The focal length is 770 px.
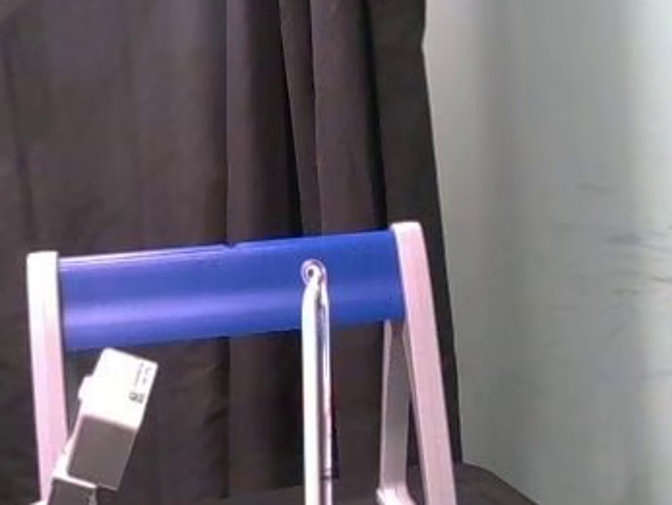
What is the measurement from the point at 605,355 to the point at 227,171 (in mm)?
586

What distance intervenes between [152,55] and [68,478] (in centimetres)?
99.4

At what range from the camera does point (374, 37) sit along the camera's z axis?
3.031 feet

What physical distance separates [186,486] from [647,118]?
83.9cm

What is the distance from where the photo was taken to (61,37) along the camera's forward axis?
118.8 centimetres

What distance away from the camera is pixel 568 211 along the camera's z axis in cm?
108.5

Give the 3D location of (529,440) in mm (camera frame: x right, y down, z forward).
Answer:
(309, 303, 1251)

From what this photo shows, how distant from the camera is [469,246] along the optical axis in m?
1.368

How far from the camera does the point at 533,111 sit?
114.0cm

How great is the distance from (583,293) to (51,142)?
2.761ft

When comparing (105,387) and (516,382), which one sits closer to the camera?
(105,387)

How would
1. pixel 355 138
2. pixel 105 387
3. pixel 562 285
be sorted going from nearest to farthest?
pixel 105 387 < pixel 355 138 < pixel 562 285

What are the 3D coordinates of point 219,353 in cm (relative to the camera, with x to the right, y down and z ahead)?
(-17.8, 15.4, 115.0)

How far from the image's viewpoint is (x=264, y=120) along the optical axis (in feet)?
3.543

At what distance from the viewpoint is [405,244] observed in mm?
596

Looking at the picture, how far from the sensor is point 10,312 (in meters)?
1.228

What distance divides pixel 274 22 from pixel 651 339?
64.7 centimetres

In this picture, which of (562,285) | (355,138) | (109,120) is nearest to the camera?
(355,138)

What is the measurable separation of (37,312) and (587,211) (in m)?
0.760

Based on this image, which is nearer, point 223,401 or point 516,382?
point 223,401

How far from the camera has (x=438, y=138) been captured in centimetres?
142.8

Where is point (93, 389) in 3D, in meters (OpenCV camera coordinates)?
(-0.094, 0.053, 0.288)

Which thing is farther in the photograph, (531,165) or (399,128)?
(531,165)
